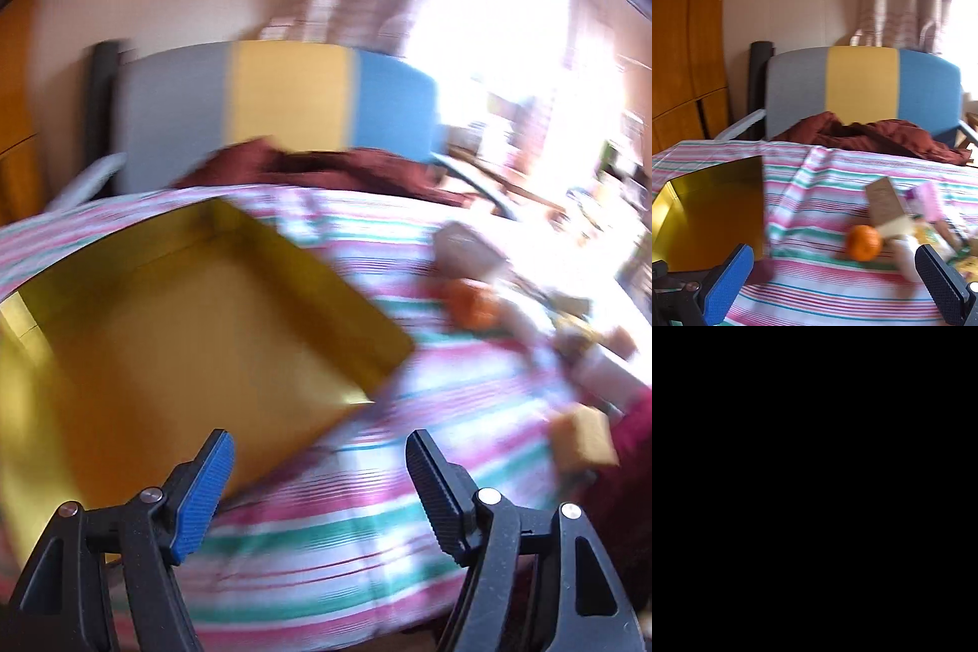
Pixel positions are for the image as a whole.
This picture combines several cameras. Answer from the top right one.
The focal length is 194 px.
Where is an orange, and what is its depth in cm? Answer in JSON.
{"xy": [863, 241], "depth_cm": 24.0}
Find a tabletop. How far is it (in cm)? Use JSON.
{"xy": [822, 311], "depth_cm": 19.8}
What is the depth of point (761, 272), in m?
0.211
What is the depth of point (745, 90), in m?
1.248
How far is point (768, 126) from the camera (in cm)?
109.8
